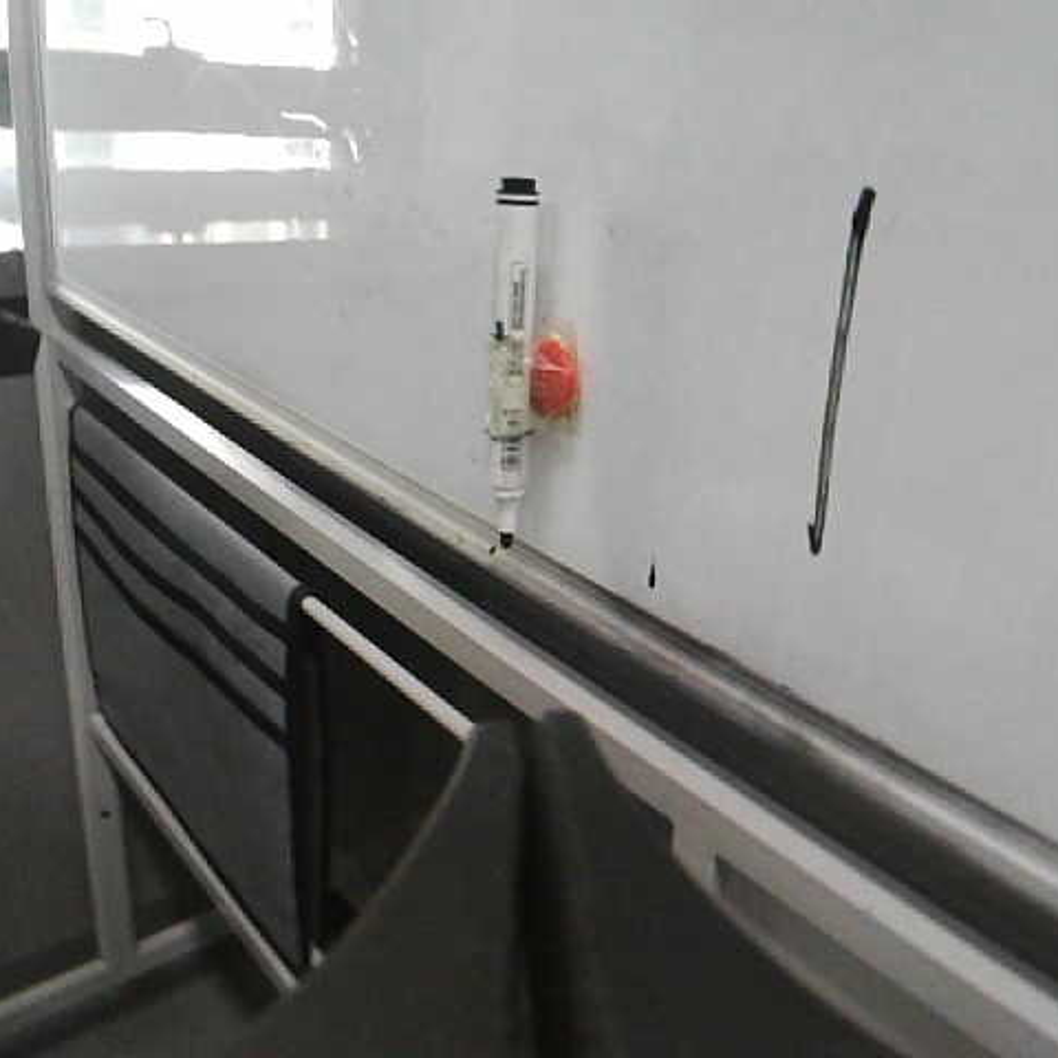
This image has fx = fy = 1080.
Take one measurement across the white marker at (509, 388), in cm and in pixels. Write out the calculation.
Real size ≈ 13.9 cm
Edge pixels: (504, 547), (517, 179)
Apparent size = √((517 - 504)² + (547 - 179)²) = 368 px
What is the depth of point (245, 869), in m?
0.759
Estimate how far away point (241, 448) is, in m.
0.652
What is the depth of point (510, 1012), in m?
0.065
